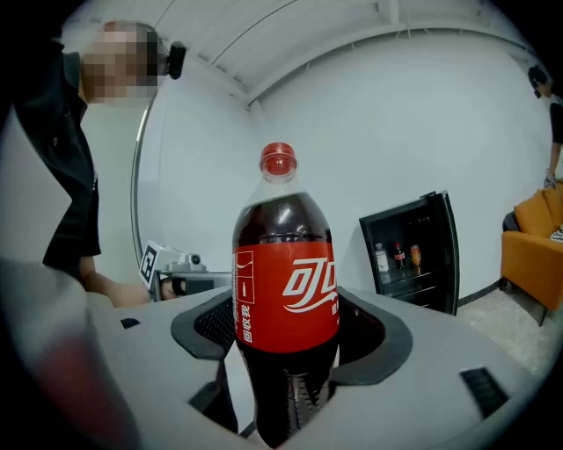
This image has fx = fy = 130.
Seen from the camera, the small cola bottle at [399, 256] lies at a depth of 60.9cm.
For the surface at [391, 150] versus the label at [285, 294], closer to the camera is the label at [285, 294].
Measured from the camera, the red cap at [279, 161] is 10.4cm away.
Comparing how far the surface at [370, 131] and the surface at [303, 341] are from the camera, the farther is the surface at [370, 131].
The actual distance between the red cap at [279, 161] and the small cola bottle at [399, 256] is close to 87.1cm.
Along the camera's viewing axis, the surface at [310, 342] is 6.4cm out.
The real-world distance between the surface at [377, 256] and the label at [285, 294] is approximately 84.3cm.
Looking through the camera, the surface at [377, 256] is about 68.2cm away.
